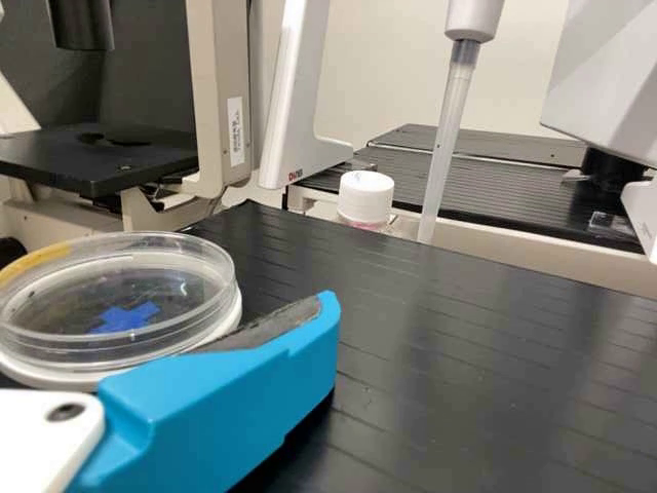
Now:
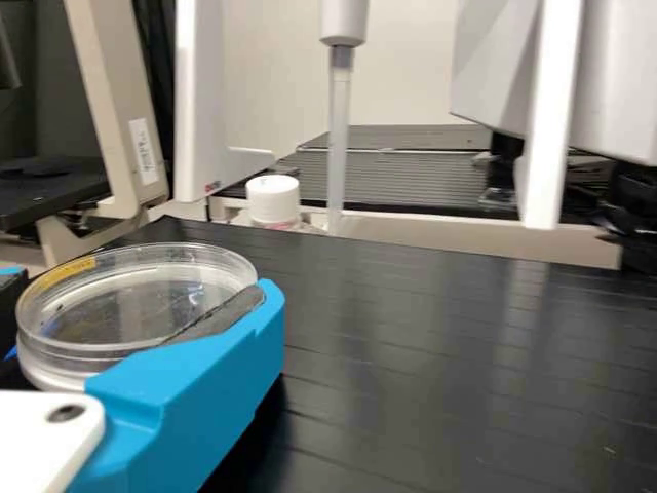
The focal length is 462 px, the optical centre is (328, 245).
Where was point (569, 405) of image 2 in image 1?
out of view
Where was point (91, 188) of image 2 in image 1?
[179, 163]
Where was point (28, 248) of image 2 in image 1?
[103, 215]
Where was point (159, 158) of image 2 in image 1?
[248, 140]
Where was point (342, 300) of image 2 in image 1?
[459, 321]
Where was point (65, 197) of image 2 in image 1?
[153, 169]
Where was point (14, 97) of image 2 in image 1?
[88, 59]
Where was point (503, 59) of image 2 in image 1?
[624, 73]
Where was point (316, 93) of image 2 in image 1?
[383, 88]
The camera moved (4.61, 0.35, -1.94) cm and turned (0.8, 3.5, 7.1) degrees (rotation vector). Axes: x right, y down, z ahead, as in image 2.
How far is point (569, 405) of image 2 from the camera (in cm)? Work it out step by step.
In image 1: out of view, so can't triangulate
Depth by eye ≈ 16.5 cm
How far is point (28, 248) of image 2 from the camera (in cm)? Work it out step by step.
In image 1: (103, 215)
Lens distortion: small
Corrected for the turn = (103, 215) rotated by (-0.8, -3.5, -7.1) degrees = (65, 251)
Parallax in x = 65 − 28 = 37 px
Pixels from centre = 65 − 328 = -263 px
Depth = (focal length × move right − pixels from centre × move ahead) ÷ parallax = (462 × 4.61 − (-263) × (-1.94)) ÷ 37 = (2129.82 − 510.22) ÷ 37 = 1619.6 ÷ 37 = 43.8 cm
